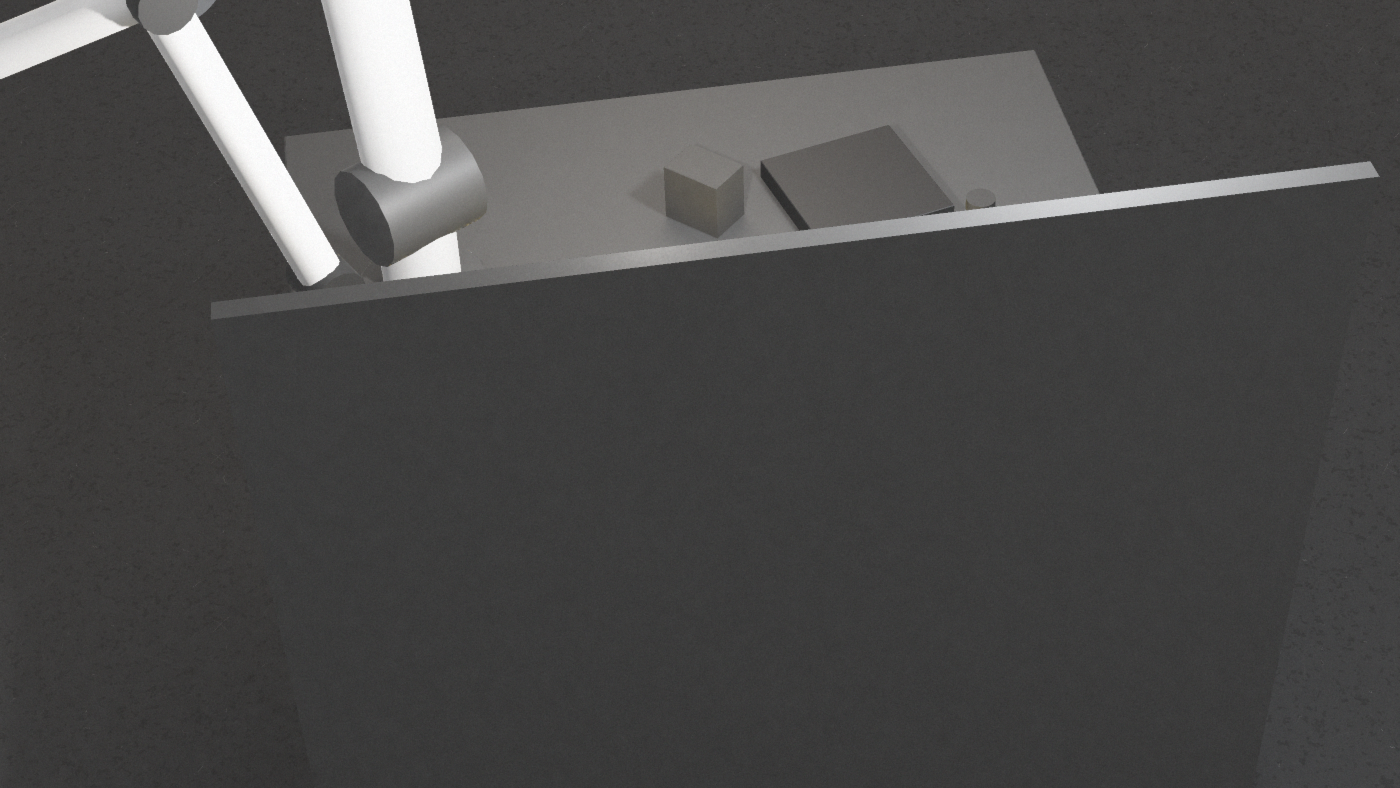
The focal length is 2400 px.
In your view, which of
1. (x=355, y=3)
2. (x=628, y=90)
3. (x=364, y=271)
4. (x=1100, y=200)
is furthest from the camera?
(x=628, y=90)

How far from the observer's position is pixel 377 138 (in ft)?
7.743

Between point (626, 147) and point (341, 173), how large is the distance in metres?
0.436

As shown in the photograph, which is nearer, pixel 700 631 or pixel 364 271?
pixel 700 631

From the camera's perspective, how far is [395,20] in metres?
2.297

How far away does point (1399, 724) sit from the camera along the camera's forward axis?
9.540 ft

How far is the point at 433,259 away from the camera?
2.456 m

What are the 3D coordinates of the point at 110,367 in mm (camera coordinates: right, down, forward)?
(-848, -38, 3449)

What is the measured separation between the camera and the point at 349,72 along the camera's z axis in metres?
2.324

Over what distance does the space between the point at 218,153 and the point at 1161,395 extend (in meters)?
2.175

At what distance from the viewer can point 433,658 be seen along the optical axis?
2091mm

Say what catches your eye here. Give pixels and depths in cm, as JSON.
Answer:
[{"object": "box", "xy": [853, 182], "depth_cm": 264.0}]

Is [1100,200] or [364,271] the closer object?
[1100,200]

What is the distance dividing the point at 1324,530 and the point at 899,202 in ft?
2.935

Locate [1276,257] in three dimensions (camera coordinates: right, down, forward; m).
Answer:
(0.463, -0.110, 1.926)

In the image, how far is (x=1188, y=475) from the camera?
2.084 m

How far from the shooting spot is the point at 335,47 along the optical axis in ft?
7.609

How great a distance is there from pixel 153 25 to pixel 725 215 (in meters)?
0.764
